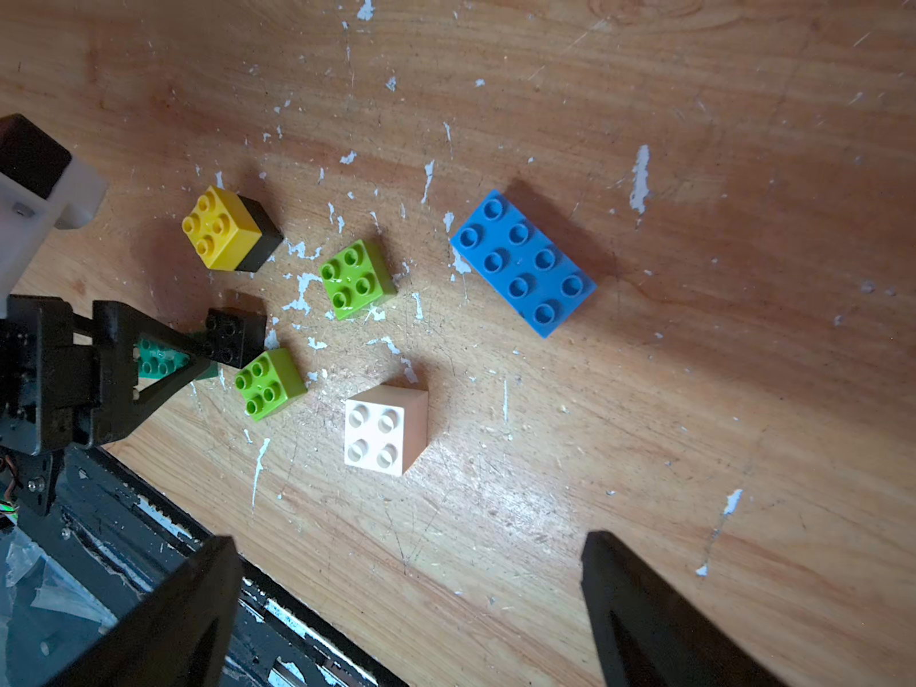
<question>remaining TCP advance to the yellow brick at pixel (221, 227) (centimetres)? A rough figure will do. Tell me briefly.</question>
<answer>About 16 cm, forward only.</answer>
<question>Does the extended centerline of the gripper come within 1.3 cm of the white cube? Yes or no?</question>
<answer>No</answer>
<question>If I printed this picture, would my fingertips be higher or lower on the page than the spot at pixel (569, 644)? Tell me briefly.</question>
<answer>In the picture, the fingertips appear higher than the spot at pixel (569, 644).</answer>
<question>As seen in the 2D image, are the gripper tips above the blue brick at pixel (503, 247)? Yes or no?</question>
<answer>No.</answer>
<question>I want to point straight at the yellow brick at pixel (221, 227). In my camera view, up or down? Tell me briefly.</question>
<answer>Move up in the image.</answer>
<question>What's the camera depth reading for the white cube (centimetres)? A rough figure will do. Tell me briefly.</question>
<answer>The white cube sits about 19 cm away.</answer>
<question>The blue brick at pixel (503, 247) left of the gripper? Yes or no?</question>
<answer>No</answer>
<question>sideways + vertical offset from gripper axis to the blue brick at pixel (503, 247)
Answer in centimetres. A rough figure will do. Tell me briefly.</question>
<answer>Move 4 cm right and 4 cm up.</answer>
